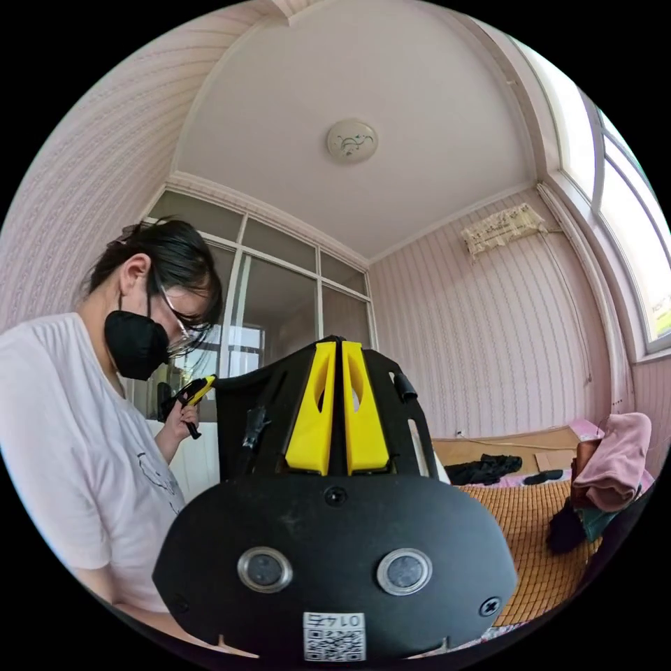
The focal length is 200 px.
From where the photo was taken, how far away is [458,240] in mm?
2213

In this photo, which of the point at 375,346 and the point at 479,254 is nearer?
the point at 479,254

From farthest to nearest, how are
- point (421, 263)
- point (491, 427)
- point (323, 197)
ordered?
point (421, 263)
point (323, 197)
point (491, 427)

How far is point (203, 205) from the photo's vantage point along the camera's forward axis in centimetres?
170.7

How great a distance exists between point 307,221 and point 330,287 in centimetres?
104.8

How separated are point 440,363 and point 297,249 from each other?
2452 millimetres

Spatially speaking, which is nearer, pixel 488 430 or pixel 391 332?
pixel 488 430

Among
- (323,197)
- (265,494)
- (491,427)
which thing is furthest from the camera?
(323,197)

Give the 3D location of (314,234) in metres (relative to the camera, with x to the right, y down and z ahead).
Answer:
(-0.332, -1.617, 2.662)

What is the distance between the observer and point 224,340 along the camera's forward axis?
176.1cm

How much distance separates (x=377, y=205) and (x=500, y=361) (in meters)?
2.457

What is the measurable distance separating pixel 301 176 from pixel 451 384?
10.042ft

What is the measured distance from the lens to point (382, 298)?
308.3cm

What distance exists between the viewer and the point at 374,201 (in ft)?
7.089

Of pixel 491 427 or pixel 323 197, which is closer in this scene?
pixel 491 427

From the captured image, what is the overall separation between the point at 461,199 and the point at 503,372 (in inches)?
90.44

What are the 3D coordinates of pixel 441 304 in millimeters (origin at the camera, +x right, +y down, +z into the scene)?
(1383, -513, 2362)

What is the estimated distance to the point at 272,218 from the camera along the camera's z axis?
7.338 ft

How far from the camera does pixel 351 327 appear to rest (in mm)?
3029

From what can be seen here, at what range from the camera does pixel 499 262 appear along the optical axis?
70.52 inches

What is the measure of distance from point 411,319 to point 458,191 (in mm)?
1926

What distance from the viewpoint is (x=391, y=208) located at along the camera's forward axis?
226.2cm

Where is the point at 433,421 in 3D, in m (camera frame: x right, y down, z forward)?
(1.232, 1.002, 2.212)
